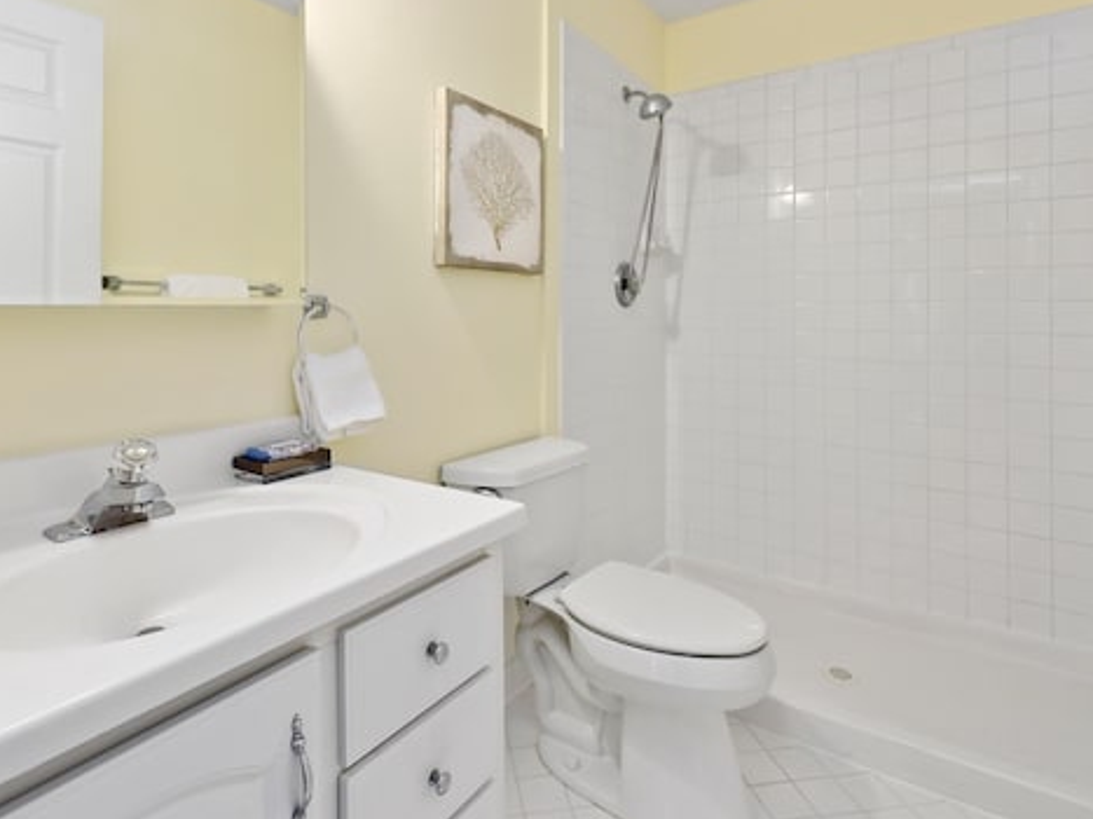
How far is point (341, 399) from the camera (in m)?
1.160
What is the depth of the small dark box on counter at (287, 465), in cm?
102.4
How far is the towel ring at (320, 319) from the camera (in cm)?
117.3
